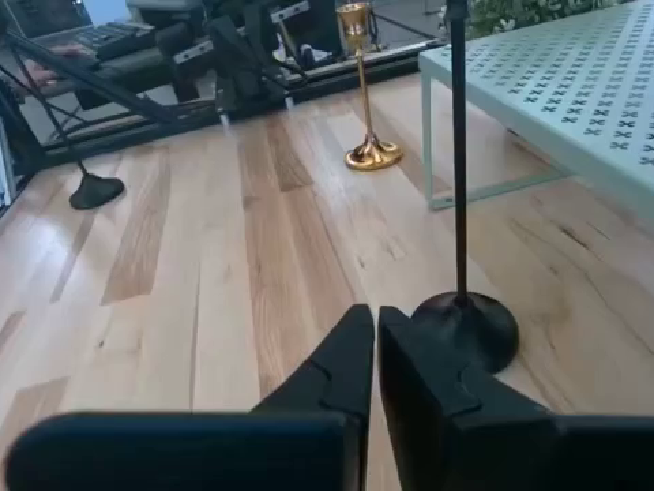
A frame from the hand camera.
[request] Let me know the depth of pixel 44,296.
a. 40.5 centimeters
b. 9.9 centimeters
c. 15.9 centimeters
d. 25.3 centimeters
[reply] a.
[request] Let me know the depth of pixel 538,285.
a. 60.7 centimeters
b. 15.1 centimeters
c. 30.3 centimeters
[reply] c.
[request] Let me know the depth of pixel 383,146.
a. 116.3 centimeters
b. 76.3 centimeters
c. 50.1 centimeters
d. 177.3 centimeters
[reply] c.
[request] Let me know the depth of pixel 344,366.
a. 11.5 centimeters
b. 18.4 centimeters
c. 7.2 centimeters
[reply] c.
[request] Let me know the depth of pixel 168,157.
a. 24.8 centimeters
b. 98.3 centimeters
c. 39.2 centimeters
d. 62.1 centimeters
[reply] d.
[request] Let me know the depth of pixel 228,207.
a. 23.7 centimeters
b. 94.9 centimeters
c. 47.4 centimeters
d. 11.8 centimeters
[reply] c.
